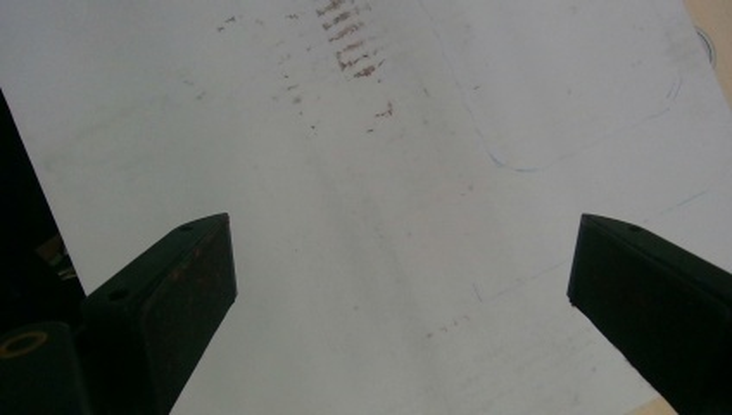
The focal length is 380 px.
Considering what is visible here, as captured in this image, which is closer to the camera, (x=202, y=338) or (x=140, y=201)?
(x=202, y=338)

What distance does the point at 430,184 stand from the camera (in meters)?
0.278

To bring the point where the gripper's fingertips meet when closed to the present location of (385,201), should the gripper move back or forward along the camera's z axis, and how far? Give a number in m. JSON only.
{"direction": "forward", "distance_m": 0.162}

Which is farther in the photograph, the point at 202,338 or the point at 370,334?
the point at 370,334

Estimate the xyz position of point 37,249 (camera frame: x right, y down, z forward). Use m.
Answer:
(-0.431, 0.054, 0.489)

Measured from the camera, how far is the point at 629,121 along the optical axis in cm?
29.4

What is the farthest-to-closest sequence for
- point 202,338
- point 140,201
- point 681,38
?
point 681,38
point 140,201
point 202,338

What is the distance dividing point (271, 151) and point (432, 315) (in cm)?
16.6

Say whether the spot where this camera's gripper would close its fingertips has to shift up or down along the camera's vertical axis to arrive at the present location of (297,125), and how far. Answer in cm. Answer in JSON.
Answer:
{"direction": "up", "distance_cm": 6.8}

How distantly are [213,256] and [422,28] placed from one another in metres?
0.260

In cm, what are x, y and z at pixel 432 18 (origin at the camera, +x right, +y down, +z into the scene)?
(5.2, -14.5, 28.5)

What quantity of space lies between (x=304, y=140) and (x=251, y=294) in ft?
0.380

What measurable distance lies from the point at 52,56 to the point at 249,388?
0.886 ft

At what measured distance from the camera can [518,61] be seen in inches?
11.37

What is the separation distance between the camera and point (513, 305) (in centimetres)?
27.8

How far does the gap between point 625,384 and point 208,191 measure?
0.342 meters

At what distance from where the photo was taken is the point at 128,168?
26.1 centimetres

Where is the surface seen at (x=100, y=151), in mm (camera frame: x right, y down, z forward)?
(-185, -40, 260)

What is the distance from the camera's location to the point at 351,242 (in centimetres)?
27.1

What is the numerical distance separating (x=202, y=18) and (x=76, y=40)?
88mm

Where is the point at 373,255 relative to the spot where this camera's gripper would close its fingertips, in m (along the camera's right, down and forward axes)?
(-0.002, 0.025, 0.159)

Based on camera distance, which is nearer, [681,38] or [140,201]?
[140,201]

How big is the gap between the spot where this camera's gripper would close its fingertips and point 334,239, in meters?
0.161

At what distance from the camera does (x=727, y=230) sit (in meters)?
0.296

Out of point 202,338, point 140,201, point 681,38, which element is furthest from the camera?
point 681,38

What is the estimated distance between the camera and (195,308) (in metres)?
0.076

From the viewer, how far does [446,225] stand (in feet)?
0.909
